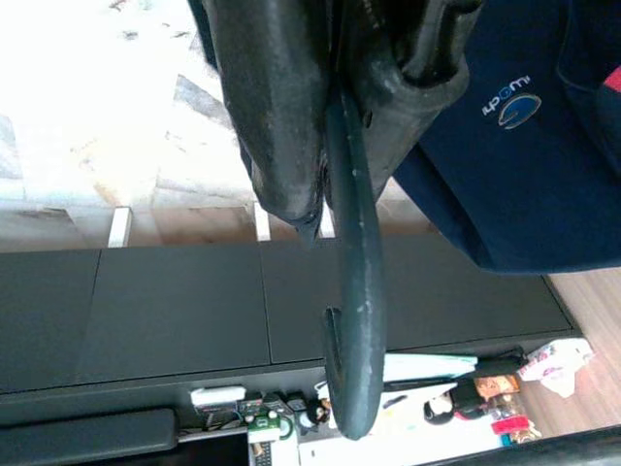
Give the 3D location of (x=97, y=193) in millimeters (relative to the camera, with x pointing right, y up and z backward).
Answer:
(-590, 124, -1081)

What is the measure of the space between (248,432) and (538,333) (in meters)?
0.753

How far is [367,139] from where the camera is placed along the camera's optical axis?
0.212 feet

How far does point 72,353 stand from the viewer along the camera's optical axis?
78.1cm

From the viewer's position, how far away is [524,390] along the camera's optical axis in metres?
1.164

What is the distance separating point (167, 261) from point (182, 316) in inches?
5.97

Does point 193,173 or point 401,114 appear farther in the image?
point 193,173

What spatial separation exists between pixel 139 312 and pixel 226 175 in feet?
1.485

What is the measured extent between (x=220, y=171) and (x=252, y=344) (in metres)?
0.509

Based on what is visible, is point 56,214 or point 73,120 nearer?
point 73,120

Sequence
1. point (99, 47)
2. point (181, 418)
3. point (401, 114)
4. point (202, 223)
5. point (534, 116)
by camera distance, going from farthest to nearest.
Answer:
1. point (202, 223)
2. point (181, 418)
3. point (99, 47)
4. point (534, 116)
5. point (401, 114)

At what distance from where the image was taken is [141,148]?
985mm

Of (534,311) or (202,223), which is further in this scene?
(202,223)

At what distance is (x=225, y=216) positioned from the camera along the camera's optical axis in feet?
4.131

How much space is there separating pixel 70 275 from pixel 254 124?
3.236ft

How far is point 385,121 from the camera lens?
0.200 feet

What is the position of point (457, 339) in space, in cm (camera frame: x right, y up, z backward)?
(34.0, -23.3, -89.4)

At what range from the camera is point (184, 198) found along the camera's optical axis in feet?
3.812

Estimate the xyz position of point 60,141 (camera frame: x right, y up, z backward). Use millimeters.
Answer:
(-597, 232, -930)

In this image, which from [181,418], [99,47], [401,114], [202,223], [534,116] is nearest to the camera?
[401,114]

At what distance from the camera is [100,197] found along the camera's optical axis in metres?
1.097

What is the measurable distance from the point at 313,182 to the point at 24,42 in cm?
93.7

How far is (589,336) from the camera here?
95.2 cm
